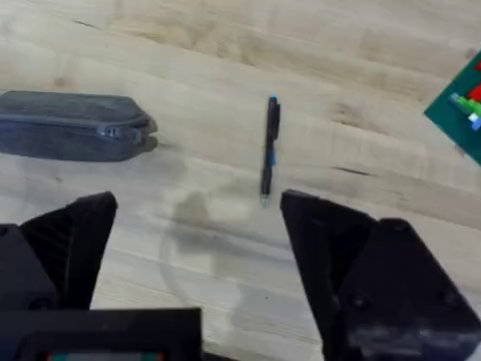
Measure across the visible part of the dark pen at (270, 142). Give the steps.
Physical span ≈ 14.4 cm
Opposite edges: (265, 207), (275, 97)
Span in pixels = √((275 - 265)² + (207 - 97)²) = 110 px
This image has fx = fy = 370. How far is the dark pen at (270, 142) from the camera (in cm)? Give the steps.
Depth = focal length × physical span / span in pixels = 370 × 14.4 / 110 = 48.4 cm
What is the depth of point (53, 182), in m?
0.484
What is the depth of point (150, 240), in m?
0.481
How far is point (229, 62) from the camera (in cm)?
48.7
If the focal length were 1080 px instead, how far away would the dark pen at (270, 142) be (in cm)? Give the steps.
Depth = focal length × physical span / span in pixels = 1080 × 14.4 / 110 = 141.4 cm
